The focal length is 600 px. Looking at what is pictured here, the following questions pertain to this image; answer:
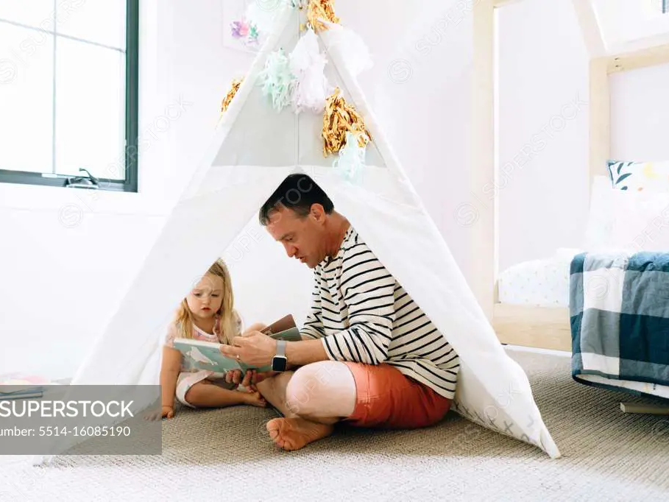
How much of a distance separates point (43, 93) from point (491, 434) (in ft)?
6.66

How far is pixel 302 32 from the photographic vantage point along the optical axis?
4.34 ft

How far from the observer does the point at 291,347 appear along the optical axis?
4.49ft

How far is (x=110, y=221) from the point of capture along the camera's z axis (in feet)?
7.57

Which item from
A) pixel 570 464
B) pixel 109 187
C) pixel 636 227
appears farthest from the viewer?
pixel 109 187

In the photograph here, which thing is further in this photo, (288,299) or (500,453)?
(288,299)

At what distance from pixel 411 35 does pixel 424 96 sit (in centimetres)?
36

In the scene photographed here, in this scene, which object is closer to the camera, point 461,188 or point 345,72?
point 345,72

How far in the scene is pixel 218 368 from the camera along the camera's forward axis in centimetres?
141

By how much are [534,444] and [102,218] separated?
173 centimetres

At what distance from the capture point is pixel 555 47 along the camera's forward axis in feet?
9.66

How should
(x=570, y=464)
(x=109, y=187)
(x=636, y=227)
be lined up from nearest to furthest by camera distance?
(x=570, y=464)
(x=636, y=227)
(x=109, y=187)

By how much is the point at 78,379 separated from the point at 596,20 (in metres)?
2.40

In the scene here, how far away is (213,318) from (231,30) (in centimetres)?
147

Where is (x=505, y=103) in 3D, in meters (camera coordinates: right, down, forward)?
(0.89, -0.77, 3.13)

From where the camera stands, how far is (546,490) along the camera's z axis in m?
1.09

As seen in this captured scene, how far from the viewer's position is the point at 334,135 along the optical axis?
1.33 meters

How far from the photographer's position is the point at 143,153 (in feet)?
8.19

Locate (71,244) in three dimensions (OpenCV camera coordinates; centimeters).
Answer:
(-98, -2, 220)

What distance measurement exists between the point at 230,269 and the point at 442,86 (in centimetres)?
186

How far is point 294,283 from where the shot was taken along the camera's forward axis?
2.35m

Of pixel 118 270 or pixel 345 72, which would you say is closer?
pixel 345 72

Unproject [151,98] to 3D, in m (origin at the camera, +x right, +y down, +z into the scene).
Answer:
(-0.76, -0.64, 2.49)
